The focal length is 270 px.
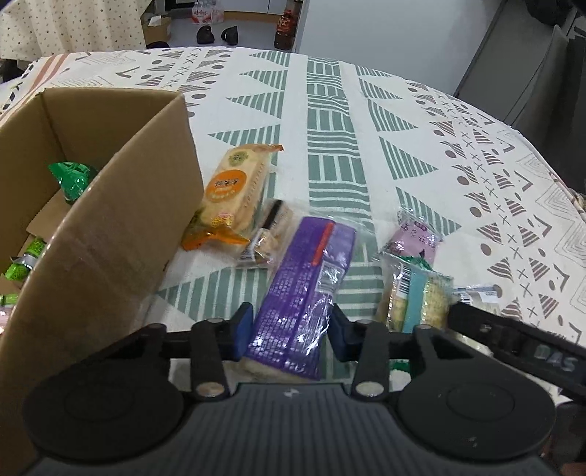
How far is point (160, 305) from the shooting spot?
6.21 inches

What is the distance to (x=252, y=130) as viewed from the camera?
0.268 meters

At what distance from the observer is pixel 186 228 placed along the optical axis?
0.174 meters

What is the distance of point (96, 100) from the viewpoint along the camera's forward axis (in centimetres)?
12.4

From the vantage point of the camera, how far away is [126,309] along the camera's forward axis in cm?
11.4

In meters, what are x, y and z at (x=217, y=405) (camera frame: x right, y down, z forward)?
(-0.017, 0.037, 0.053)

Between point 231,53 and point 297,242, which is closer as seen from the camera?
point 297,242

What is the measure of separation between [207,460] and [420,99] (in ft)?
1.630

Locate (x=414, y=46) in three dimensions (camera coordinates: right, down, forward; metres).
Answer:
(0.638, -1.015, 1.016)

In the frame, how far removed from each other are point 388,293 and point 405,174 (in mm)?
157

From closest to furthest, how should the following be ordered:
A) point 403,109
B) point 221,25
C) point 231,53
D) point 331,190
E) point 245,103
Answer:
point 331,190 → point 245,103 → point 403,109 → point 231,53 → point 221,25

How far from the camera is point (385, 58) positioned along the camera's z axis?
1.117 m

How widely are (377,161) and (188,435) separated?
0.280m

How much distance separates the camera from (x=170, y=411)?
4.8cm

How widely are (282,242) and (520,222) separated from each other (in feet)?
1.042

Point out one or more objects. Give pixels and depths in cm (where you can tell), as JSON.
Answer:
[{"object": "long purple snack packet", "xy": [304, 286], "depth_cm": 15.5}, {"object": "open cardboard box", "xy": [110, 227], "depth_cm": 9.1}, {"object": "small clear packet", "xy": [271, 234]}, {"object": "patterned tablecloth", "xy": [330, 154], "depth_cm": 26.3}, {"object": "orange cracker packet", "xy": [234, 190], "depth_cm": 18.8}]

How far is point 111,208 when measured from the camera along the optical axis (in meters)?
0.089
